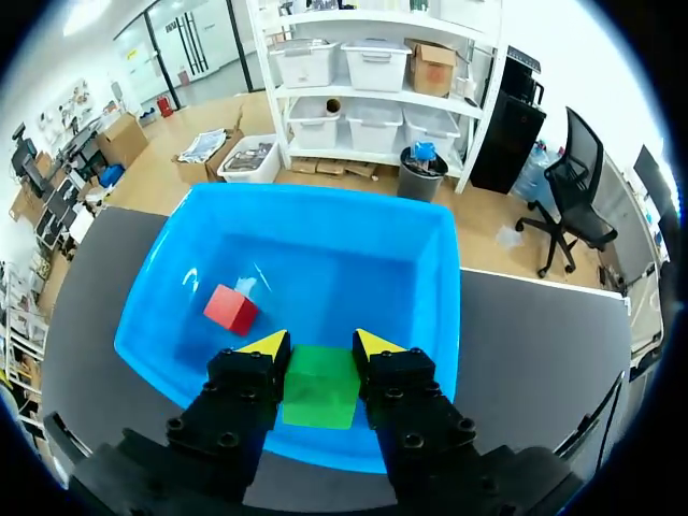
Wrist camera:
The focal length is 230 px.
Prompt: depth of pixel (143, 286)
A. 0.728m
B. 0.417m
C. 0.137m
D. 0.239m
Response: C

Prompt: Which of pixel (246, 105) and pixel (224, 244) is at the front, depth-wise?
A. pixel (246, 105)
B. pixel (224, 244)
Response: B

Prompt: how far away is pixel (432, 153) from the camera in this shot
A. 0.983m
B. 1.426m
Response: A

